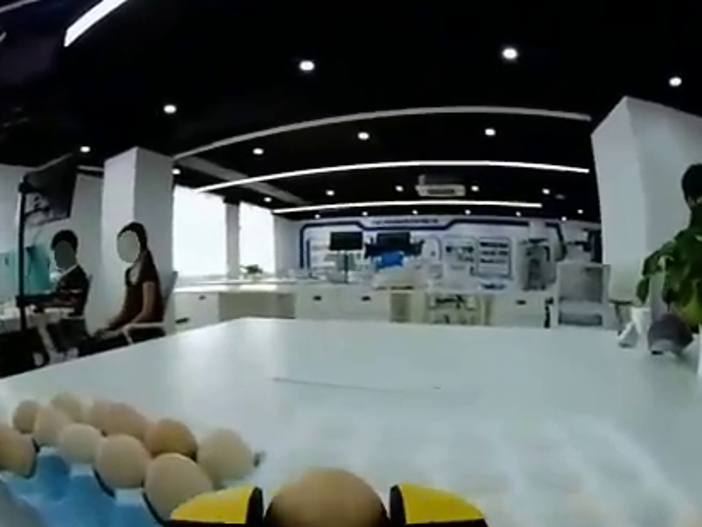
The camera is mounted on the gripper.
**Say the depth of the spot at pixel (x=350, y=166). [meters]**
~5.60m

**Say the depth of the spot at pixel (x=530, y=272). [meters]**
~3.24m

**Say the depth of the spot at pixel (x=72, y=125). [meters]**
~3.12m

